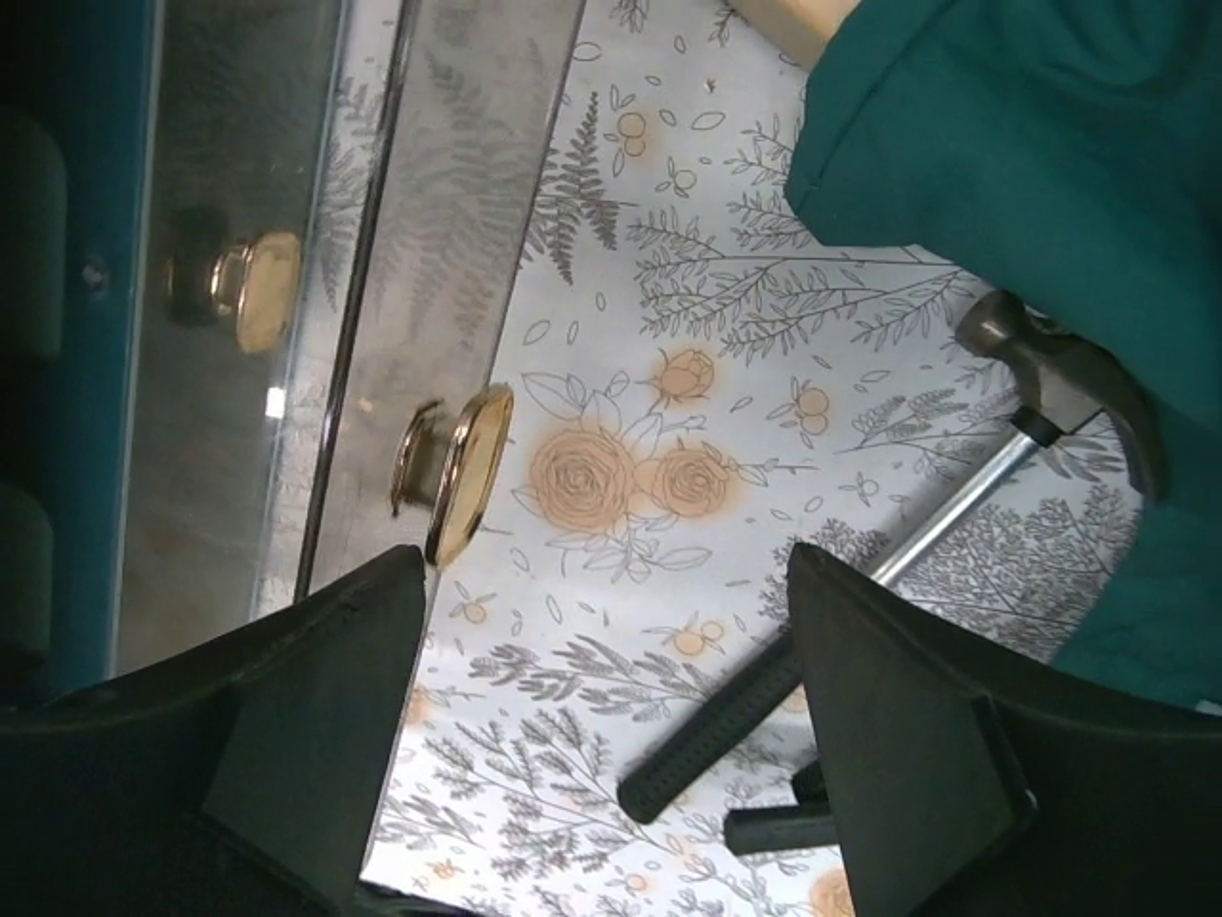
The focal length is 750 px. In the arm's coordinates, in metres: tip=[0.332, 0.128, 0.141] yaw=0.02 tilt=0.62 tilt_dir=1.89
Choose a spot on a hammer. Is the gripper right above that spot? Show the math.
Hammer: pixel (1072, 383)
Spot straight below the gripper: (683, 422)
Gap right in the image ≈ 0.118 m
Gap up in the image ≈ 0.023 m
Image right, in the arm's axes = (cos(yaw), sin(yaw)) = (cos(0.02), sin(0.02)) = (1.000, 0.020)
Image up, in the arm's axes = (-sin(yaw), cos(yaw)) = (-0.020, 1.000)
Move = gap right * image right + gap up * image up = 0.118 * (1.000, 0.020) + 0.023 * (-0.020, 1.000) = (0.118, 0.025) m
New position = tip + move = (0.332, 0.128) + (0.118, 0.025) = (0.450, 0.153) m
Distance to move = sqrt(0.118^2 + 0.025^2) = 0.121 m
Lined up (within 0.02 m)? 0.121 >= 0.02, so no
